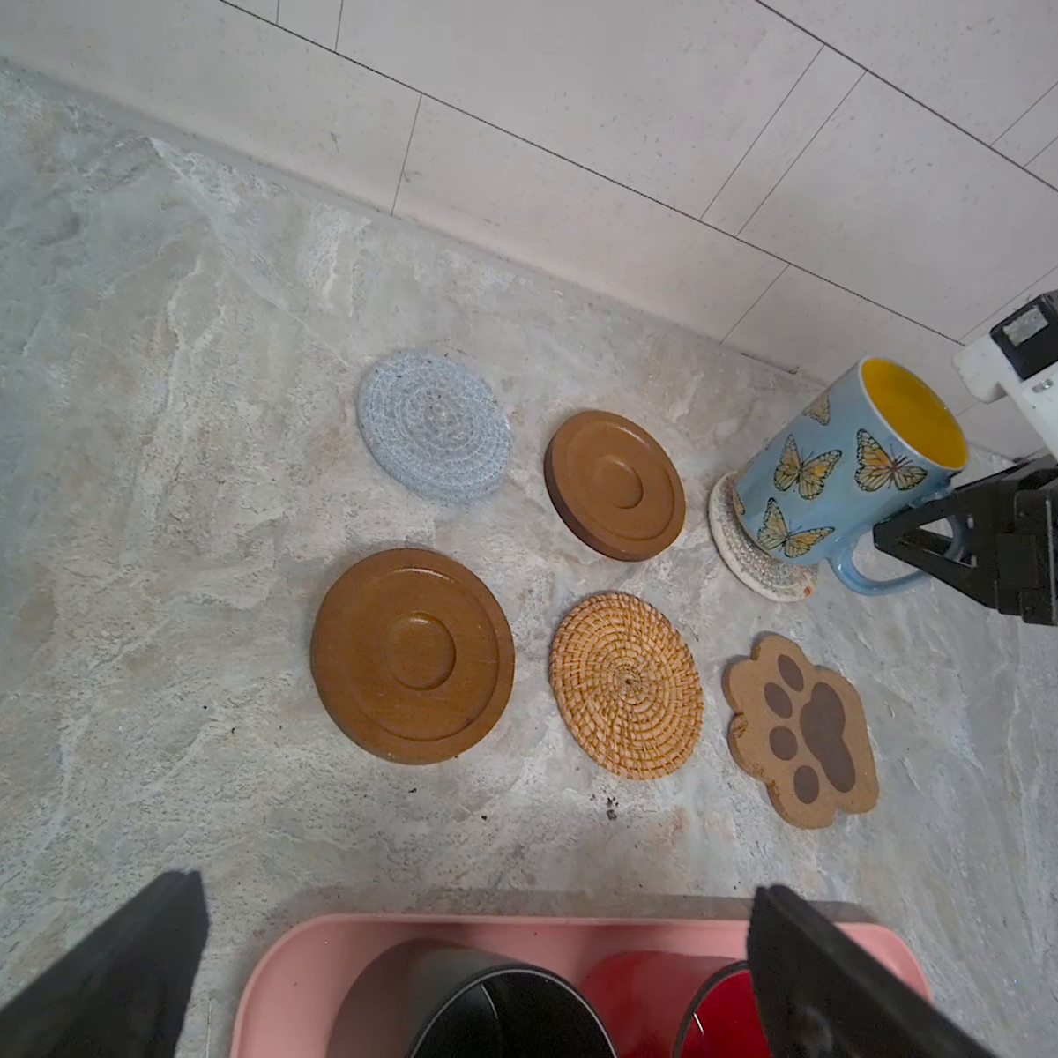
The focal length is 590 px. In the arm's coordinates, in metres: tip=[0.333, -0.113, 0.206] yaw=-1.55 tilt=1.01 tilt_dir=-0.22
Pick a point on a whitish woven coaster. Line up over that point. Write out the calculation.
Whitish woven coaster: pixel (750, 558)
Going straight down, the gripper lands at: (302, 910)
Error right in the image ≈ 0.294 m
Error up in the image ≈ 0.212 m
Image right, in the arm's axes = (cos(yaw), sin(yaw)) = (cos(-1.55), sin(-1.55)) = (0.021, -1.000)
Image up, in the arm's axes = (-sin(yaw), cos(yaw)) = (1.000, 0.021)
Move = error right × image right + error up × image up = 0.294 × (0.021, -1.000) + 0.212 × (1.000, 0.021) = (0.218, -0.290) m
Target = tip + move = (0.333, -0.113) + (0.218, -0.290) = (0.551, -0.403) m
Distance to move = √(0.218² + (-0.290)²) = 0.363 m
Lined up before the move (within 0.02 m)? 0.363 ≥ 0.02, so no
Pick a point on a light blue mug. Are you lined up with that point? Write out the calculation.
Light blue mug: pixel (825, 468)
Going straight down, the gripper lands at: (302, 910)
Error right in the image ≈ 0.280 m
Error up in the image ≈ 0.227 m
Image right, in the arm's axes = (cos(yaw), sin(yaw)) = (cos(-1.55), sin(-1.55)) = (0.021, -1.000)
Image up, in the arm's axes = (-sin(yaw), cos(yaw)) = (1.000, 0.021)
Move = error right × image right + error up × image up = 0.280 × (0.021, -1.000) + 0.227 × (1.000, 0.021) = (0.233, -0.275) m
Target = tip + move = (0.333, -0.113) + (0.233, -0.275) = (0.566, -0.388) m
Distance to move = √(0.233² + (-0.275)²) = 0.360 m
Lined up (within 0.02 m)? 0.360 ≥ 0.02, so no
